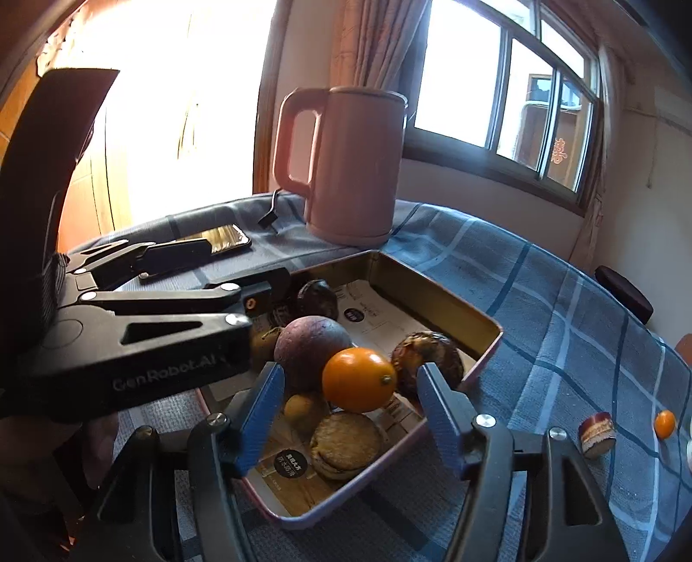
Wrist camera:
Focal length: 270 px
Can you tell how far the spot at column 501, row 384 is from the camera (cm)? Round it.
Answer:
19 centimeters
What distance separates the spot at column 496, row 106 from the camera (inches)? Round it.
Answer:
38 inches
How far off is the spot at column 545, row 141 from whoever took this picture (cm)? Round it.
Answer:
114 centimeters
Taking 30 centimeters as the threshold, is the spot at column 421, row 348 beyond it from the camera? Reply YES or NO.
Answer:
NO
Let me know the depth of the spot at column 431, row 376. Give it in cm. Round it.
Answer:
10 centimeters
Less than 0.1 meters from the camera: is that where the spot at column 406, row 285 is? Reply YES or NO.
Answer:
NO
